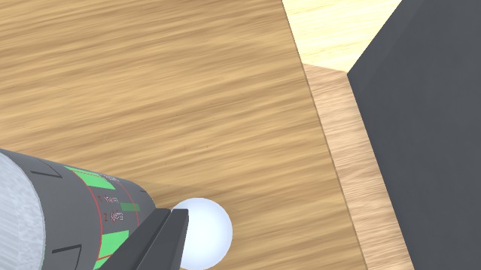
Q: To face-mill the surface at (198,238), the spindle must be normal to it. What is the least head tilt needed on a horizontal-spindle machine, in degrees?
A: 80°
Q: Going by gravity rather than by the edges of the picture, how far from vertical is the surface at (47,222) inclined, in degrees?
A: 1°
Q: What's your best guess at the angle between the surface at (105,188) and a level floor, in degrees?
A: 90°
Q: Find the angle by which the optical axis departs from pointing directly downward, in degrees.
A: 15°
